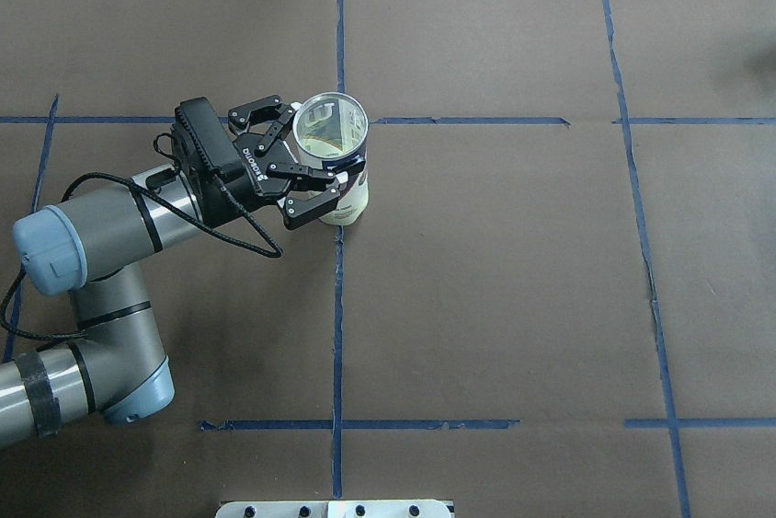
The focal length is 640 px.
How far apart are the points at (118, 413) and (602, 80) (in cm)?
76.4
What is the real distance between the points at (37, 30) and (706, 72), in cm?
97.6
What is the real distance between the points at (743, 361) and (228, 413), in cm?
62.9
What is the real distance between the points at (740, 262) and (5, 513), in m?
0.931
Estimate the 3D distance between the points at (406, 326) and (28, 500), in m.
0.473
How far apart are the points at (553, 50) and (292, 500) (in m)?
0.696
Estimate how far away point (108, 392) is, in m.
0.634
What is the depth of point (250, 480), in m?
0.736
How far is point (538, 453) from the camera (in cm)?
74.7
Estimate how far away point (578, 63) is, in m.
0.933
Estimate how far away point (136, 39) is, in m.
0.940
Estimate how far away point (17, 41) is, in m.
0.935
